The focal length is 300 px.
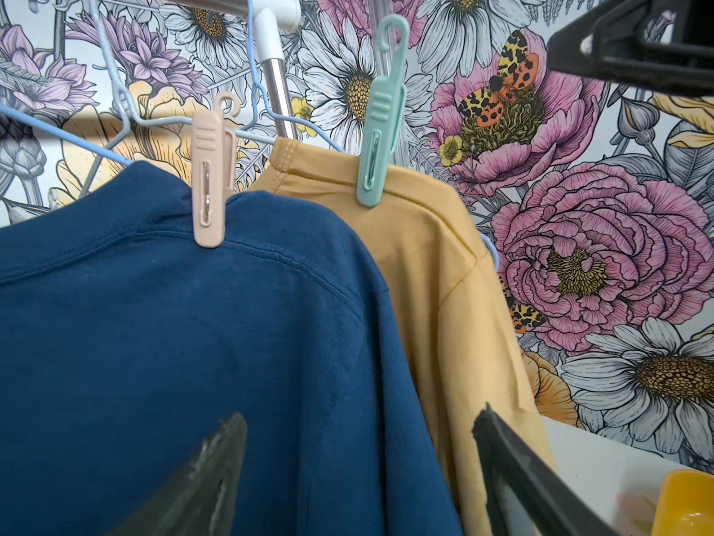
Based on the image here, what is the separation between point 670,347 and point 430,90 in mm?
650

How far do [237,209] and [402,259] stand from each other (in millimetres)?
87

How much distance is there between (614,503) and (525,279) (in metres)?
0.375

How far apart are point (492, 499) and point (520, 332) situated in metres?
0.701

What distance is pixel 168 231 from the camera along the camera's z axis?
0.151m

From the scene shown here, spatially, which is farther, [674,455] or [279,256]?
[674,455]

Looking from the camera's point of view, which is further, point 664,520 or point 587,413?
point 587,413

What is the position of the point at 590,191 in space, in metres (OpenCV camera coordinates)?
(0.420, -0.129, 0.529)

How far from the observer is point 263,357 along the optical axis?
169 millimetres

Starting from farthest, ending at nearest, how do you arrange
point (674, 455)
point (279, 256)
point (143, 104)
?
point (674, 455)
point (143, 104)
point (279, 256)

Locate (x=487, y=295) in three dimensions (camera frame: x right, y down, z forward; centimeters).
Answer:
(6.4, 1.2, 14.8)

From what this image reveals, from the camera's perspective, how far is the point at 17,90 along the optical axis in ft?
1.029

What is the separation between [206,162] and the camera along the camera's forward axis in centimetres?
14.0

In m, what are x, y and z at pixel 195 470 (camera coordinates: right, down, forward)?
(-0.036, 0.042, 0.070)

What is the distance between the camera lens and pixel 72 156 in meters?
0.347

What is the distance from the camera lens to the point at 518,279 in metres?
0.663

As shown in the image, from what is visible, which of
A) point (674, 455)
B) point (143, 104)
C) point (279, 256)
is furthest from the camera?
point (674, 455)

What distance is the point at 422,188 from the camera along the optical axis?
0.499 feet

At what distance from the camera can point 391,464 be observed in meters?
0.159

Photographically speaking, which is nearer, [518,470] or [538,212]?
[518,470]

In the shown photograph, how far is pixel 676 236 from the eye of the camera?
1.553 ft

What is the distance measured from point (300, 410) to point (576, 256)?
0.616 metres

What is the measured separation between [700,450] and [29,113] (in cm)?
108.4
